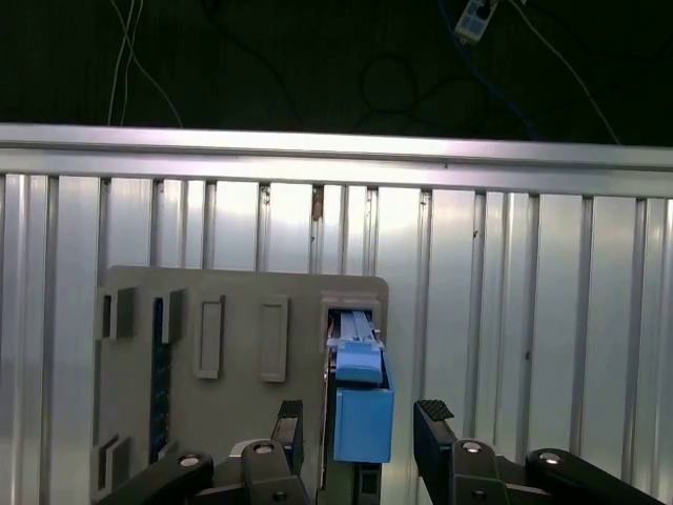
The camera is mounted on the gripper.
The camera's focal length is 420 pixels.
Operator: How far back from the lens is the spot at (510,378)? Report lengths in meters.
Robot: It's roughly 0.309 m from the lens.
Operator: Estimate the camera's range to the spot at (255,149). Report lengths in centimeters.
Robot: About 30.9 cm.
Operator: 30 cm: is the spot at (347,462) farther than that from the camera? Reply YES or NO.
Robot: NO
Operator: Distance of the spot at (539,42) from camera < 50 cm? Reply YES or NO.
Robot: NO
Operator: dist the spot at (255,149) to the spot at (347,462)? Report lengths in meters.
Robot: I get 0.229 m.
